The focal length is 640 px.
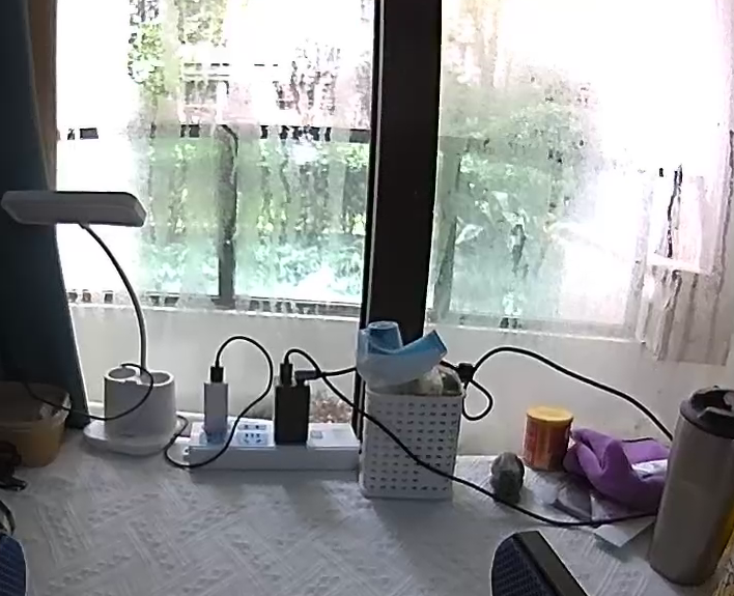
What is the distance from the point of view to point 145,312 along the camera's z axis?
0.76m

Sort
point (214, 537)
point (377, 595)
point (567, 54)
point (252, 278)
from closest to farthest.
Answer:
point (377, 595) < point (214, 537) < point (567, 54) < point (252, 278)

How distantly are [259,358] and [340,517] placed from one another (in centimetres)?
24.7

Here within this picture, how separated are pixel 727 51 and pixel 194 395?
83.2cm

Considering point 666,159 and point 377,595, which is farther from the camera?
point 666,159

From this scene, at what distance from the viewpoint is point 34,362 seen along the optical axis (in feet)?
2.21

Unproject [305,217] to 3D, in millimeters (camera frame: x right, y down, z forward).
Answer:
(-72, -97, 761)

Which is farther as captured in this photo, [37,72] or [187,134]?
[187,134]

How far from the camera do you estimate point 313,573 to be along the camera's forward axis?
503 millimetres

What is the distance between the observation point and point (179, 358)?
2.563ft

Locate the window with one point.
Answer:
(369, 71)

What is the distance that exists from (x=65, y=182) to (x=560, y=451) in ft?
2.23

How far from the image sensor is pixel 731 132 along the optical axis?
0.71 metres

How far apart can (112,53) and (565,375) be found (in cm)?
68.8

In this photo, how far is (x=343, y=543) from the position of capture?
1.809 ft

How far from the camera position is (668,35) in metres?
0.68

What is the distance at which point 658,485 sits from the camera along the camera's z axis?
58.5 centimetres

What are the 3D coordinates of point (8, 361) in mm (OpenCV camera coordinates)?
(-425, 70, 674)
